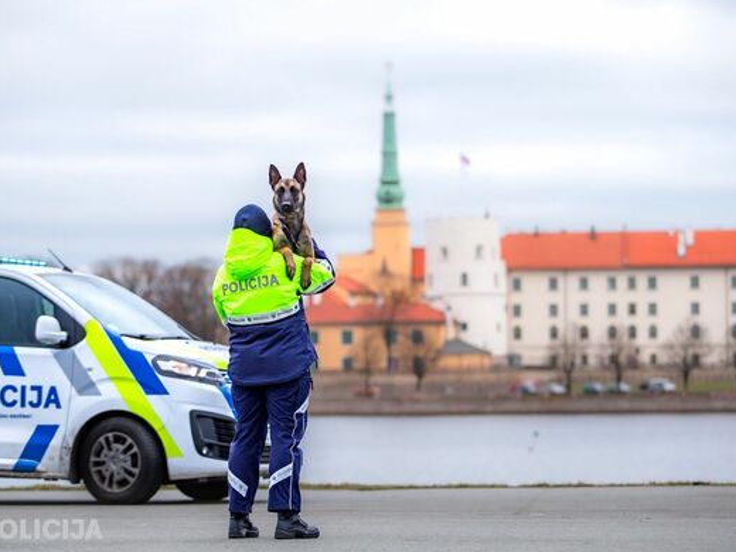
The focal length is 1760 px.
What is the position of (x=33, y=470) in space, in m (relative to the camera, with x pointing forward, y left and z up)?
(12.64, 2.41, -1.40)

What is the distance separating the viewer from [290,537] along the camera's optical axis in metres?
9.30

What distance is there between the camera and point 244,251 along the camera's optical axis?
31.1 ft

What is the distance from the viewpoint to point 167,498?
1372 cm

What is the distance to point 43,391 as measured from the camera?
498 inches

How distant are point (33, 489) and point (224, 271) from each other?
6523mm

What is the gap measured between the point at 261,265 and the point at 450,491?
4.82 metres

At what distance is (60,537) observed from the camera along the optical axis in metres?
9.44

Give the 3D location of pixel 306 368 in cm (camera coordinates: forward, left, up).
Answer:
(944, 33, -50)

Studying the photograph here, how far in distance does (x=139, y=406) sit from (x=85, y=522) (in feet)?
7.32

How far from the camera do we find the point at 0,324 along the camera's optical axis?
12.9 m

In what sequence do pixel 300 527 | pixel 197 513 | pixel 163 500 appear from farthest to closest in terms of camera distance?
pixel 163 500
pixel 197 513
pixel 300 527

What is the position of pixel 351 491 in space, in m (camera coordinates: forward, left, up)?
(14.25, 0.13, -1.75)

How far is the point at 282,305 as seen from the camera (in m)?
9.46

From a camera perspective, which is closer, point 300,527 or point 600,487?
point 300,527

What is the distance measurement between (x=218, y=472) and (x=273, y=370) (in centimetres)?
327

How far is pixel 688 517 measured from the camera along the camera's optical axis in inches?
406

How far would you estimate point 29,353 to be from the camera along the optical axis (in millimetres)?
12721

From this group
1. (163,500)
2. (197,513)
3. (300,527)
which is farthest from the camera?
(163,500)

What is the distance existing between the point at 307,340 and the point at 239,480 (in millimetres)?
840

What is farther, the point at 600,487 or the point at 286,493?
the point at 600,487

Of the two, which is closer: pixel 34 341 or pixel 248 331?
pixel 248 331

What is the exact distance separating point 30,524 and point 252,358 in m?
1.88
